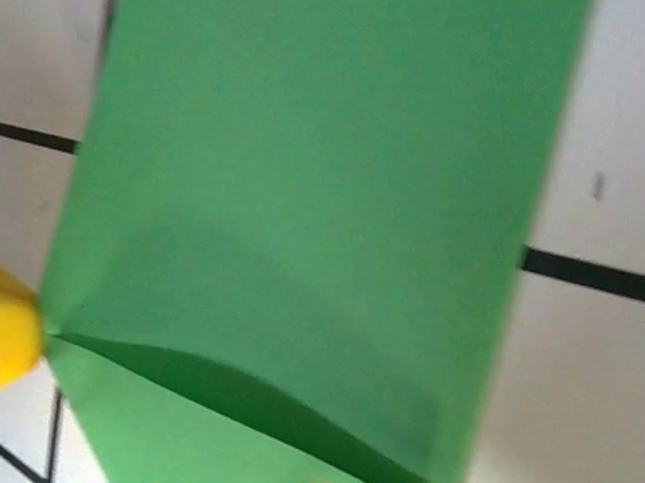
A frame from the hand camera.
**Give the depth of pixel (363, 461) relative to the camera. Report lengths in m.**
0.121 m.

**Need depth of pixel (399, 378) from the camera. Report lengths in m.**
0.118 m.

**Estimate how far from the lens pixel (295, 119) is. Report lengths in m.**
0.132 m.

**Depth estimate for pixel (642, 114), please. Report lengths in m.**
0.098 m.

